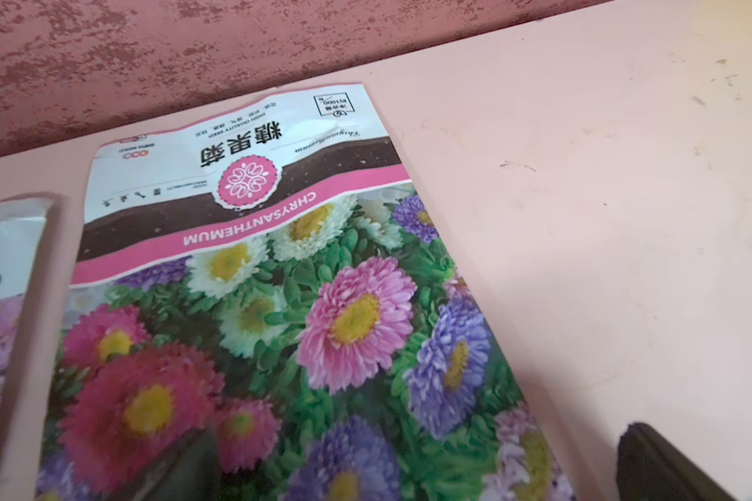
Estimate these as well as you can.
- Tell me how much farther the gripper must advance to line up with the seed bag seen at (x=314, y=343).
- 2.4cm.
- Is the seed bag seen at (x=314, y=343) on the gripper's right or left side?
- Left.
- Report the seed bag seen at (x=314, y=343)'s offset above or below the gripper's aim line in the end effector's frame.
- 0.6cm up.
